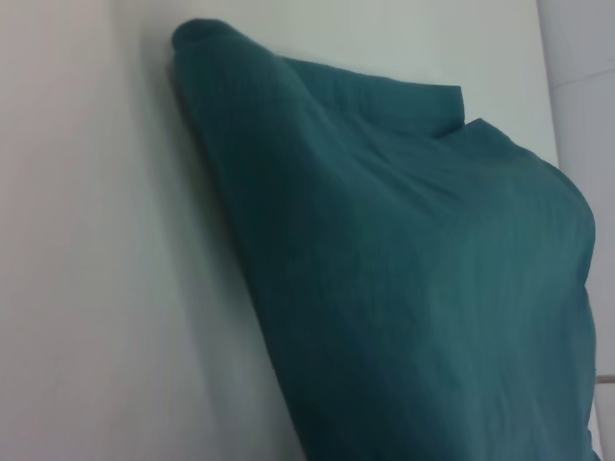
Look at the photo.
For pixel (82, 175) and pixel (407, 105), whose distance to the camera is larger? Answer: I'd go with pixel (407, 105).
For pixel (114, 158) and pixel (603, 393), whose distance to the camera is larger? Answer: I'd go with pixel (603, 393).
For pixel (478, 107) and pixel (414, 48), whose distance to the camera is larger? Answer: I'd go with pixel (478, 107).
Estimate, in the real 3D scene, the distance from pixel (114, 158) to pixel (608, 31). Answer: approx 76.5 cm
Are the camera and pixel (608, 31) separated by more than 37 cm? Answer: yes
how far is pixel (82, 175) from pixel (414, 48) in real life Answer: They're about 26.6 cm apart.
